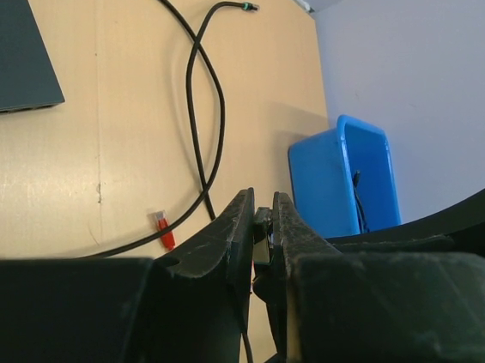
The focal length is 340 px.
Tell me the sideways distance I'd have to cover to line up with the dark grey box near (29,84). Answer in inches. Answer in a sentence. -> The TCP must translate sideways to align with the dark grey box near (29,84), by 7.5 inches to the left.
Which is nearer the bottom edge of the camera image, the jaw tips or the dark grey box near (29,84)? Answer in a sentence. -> The jaw tips are closer to the bottom edge than the dark grey box near (29,84).
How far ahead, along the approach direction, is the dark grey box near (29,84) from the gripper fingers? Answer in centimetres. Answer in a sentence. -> Counting only the direction the gripper points, the dark grey box near (29,84) is ahead of the jaw tips by 13.3 centimetres.
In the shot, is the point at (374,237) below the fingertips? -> Yes.
